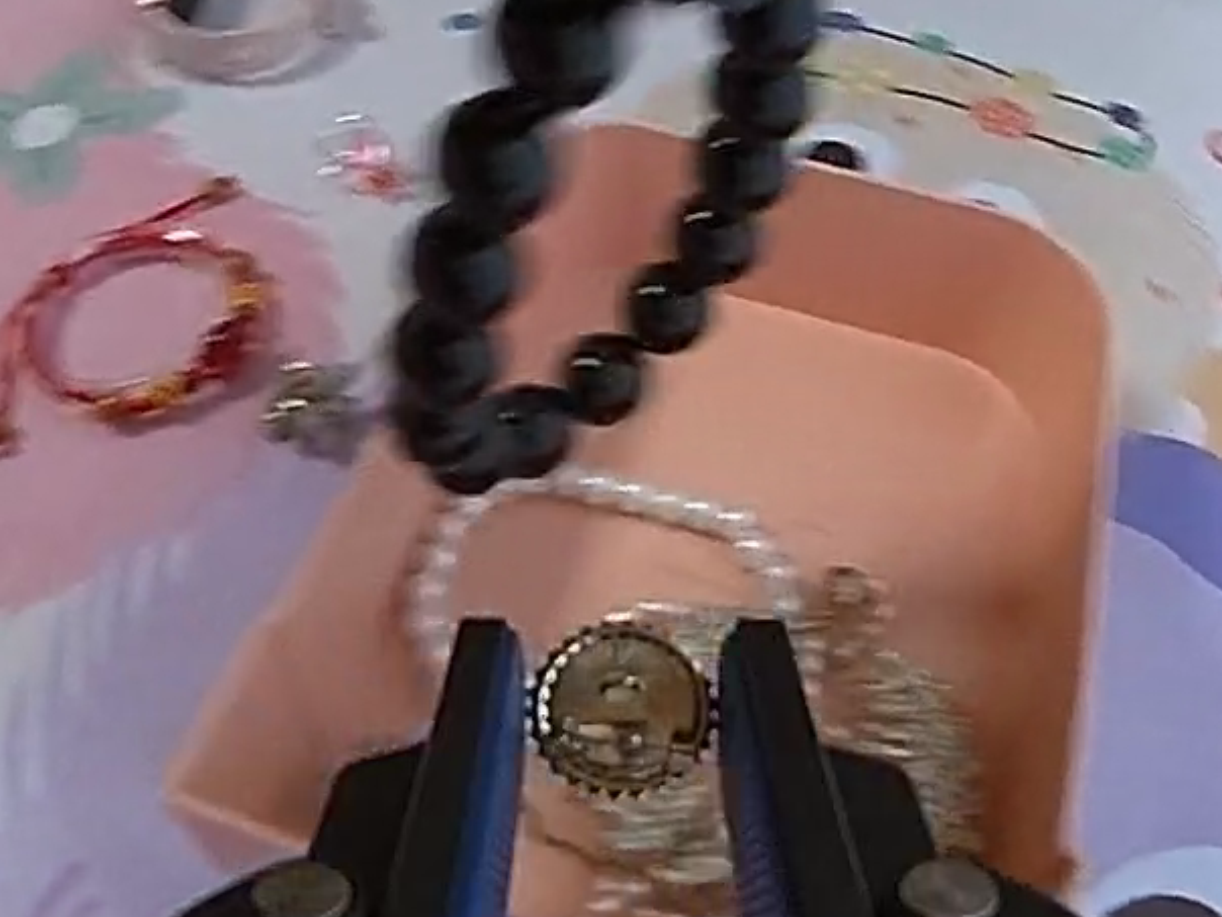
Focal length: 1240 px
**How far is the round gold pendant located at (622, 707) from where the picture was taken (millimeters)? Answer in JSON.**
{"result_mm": 127}

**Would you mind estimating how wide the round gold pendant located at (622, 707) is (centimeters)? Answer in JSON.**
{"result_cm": 1.9}

